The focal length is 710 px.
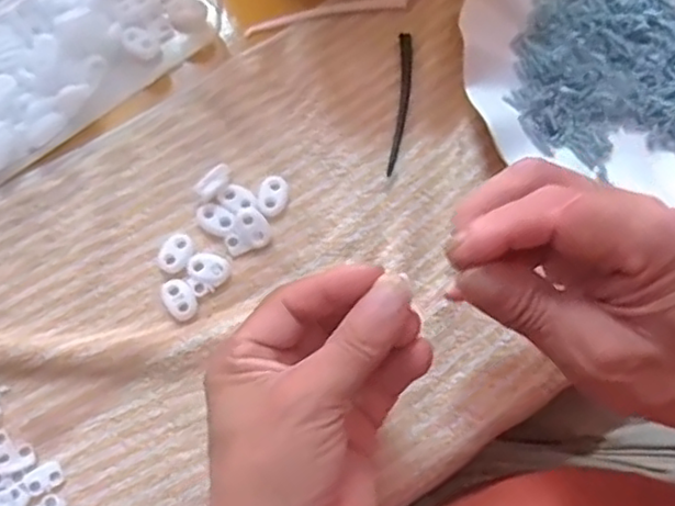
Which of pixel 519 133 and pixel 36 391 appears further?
pixel 519 133

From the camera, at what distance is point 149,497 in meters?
0.34

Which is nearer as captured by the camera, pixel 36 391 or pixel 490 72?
pixel 36 391

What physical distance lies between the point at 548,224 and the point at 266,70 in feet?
0.69

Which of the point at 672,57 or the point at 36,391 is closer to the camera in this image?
the point at 36,391

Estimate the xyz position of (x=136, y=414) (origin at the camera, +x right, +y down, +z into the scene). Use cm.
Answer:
(-10.2, 8.2, 35.0)

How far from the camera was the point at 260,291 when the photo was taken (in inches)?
14.70

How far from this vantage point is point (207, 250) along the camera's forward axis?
0.38 meters

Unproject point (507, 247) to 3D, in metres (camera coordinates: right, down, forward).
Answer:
(0.062, -0.002, 0.261)

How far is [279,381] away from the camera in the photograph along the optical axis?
0.857 feet

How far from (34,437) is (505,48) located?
327mm

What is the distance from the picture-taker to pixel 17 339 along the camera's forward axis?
35.3 centimetres

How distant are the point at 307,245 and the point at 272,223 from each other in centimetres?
2.2

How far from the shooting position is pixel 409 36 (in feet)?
1.36

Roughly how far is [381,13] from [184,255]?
18.3cm

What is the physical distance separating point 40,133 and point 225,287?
0.13m

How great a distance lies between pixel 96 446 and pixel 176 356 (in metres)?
0.06

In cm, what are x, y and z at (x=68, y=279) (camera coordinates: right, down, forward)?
(-14.1, 1.4, 36.5)

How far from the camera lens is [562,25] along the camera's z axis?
41.3 centimetres

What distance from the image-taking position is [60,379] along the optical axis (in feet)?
1.15

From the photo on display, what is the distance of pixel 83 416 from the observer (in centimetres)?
34.9
